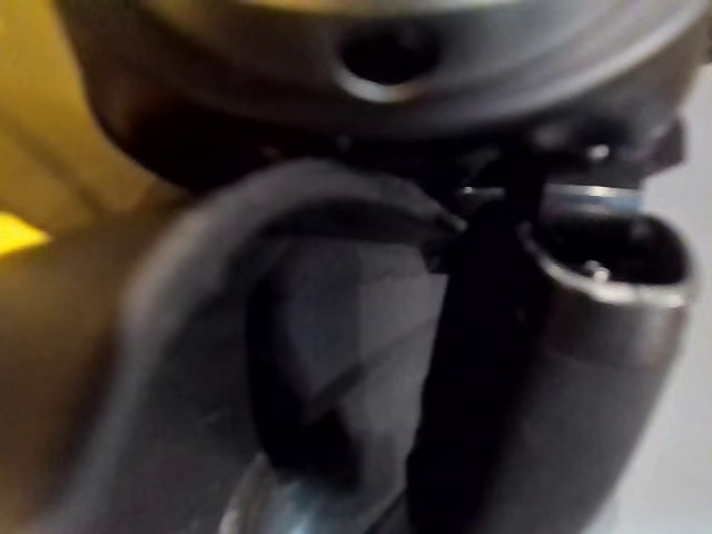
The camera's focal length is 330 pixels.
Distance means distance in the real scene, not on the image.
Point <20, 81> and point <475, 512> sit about 4.7 inches from each other.
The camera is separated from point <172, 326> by 2.5 inches.
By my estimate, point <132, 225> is 2.5 inches from the camera.
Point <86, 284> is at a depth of 2.3 inches.
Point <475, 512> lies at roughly 2.4 inches from the camera.
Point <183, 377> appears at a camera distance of 2.6 inches.
